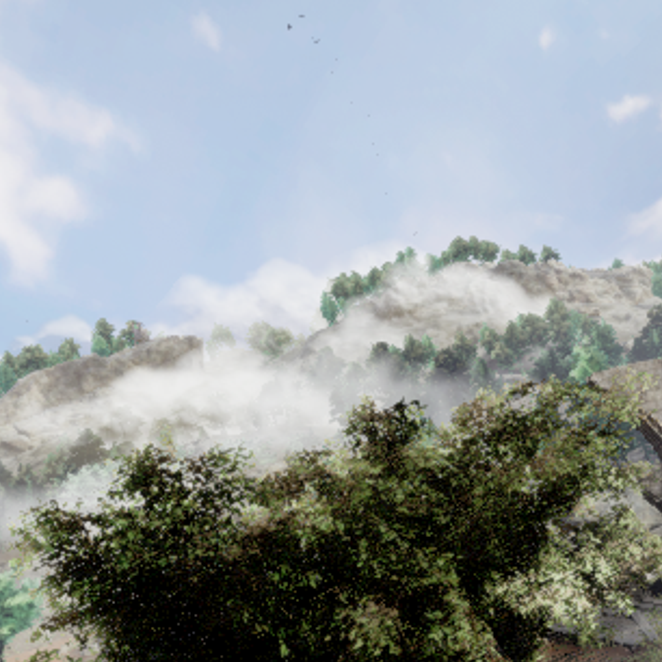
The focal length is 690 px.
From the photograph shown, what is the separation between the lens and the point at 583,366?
53.3 metres

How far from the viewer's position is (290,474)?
13732mm

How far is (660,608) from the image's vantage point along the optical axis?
80.6ft

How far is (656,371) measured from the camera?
96.8ft

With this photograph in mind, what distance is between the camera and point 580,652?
75.7ft

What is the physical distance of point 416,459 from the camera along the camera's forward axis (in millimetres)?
12485

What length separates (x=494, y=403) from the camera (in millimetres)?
19069

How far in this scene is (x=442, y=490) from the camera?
45.3 feet

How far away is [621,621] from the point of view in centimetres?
2426
